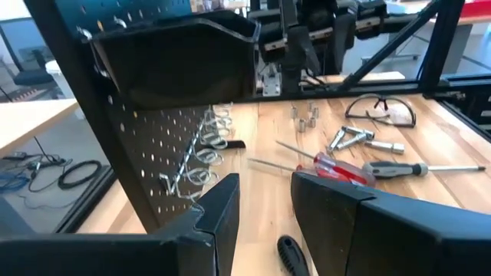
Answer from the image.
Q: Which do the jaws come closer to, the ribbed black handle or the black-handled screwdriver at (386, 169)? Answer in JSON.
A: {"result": "ribbed black handle"}
